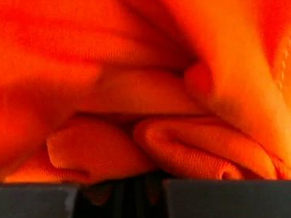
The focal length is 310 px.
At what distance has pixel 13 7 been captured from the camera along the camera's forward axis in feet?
0.238

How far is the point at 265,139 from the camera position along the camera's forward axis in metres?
0.086

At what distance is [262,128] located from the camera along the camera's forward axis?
0.085m

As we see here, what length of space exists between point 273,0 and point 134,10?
1.35 inches

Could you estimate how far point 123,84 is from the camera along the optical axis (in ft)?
0.284

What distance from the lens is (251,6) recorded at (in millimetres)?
76

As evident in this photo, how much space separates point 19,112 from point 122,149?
3.0 centimetres

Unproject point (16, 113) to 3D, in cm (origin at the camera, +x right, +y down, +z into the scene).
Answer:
(-3.6, 0.1, 8.4)

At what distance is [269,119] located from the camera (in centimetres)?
8.4

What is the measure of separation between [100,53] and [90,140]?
2.4 centimetres

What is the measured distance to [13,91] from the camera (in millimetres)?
81

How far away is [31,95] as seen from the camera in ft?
0.271

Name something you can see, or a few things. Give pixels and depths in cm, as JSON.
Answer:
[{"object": "orange shirt", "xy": [141, 60], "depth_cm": 8.5}]

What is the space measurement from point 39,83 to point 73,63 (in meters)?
0.011

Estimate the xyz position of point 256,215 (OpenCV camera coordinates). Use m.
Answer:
(0.011, 0.011, 0.032)
